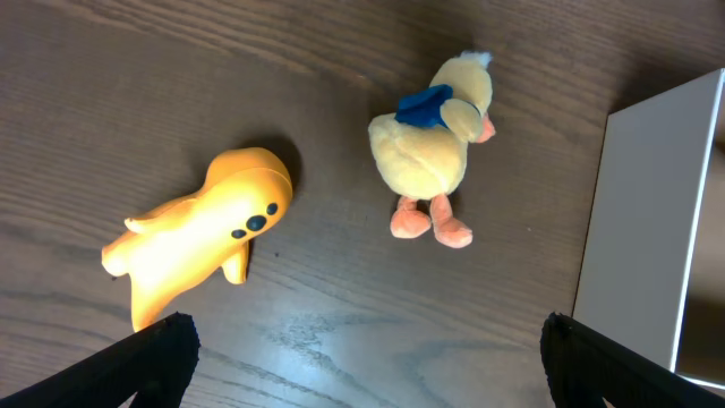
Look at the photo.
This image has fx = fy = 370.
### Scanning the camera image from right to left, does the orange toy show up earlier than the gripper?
no

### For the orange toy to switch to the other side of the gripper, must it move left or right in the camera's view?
right

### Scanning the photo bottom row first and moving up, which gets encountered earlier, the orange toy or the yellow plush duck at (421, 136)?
the orange toy

